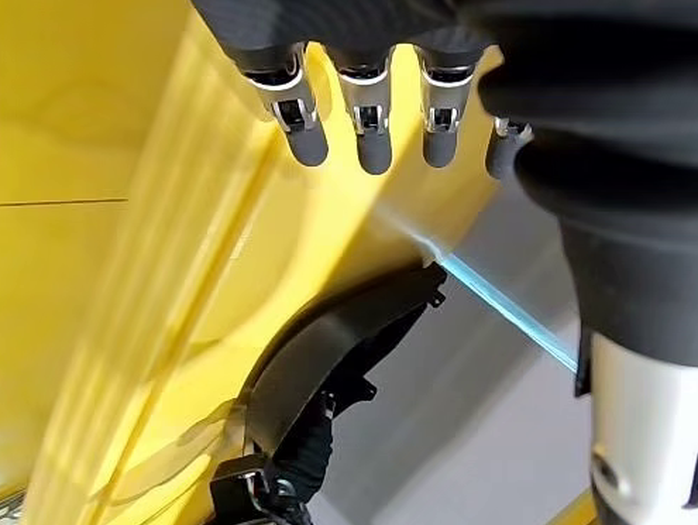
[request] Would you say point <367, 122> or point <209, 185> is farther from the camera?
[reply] Point <209, 185> is more distant.
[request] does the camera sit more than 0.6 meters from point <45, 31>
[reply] No.
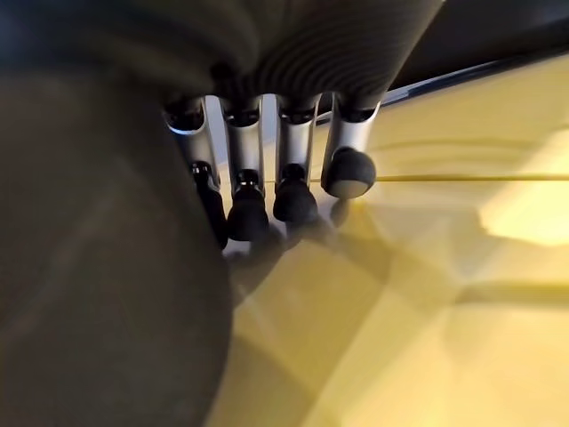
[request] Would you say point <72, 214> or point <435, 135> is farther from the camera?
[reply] Point <435, 135> is more distant.
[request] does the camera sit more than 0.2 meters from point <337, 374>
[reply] No.
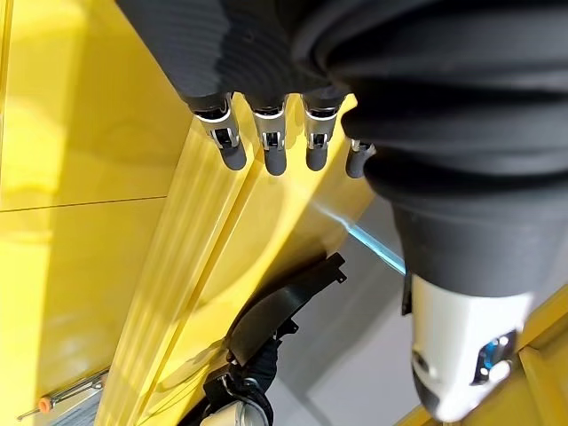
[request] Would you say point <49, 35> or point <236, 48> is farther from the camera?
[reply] Point <49, 35> is more distant.
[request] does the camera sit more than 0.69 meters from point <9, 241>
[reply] No.
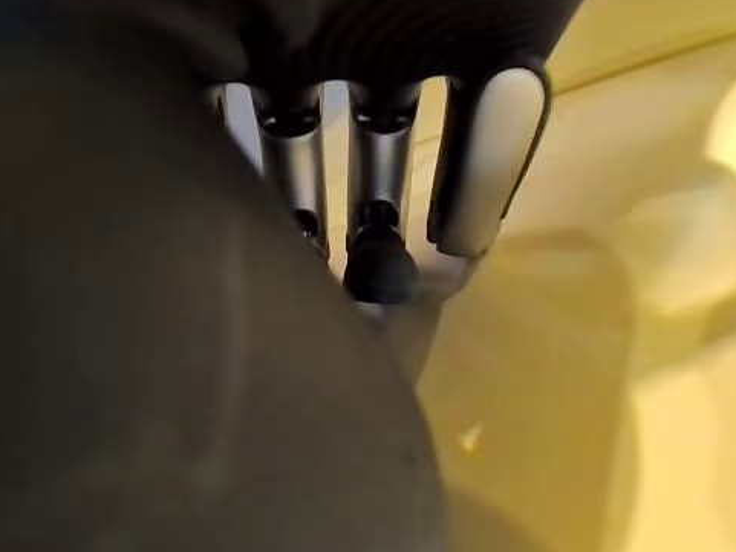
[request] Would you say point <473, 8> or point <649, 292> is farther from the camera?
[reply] Point <649, 292> is more distant.
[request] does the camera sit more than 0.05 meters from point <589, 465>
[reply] Yes.
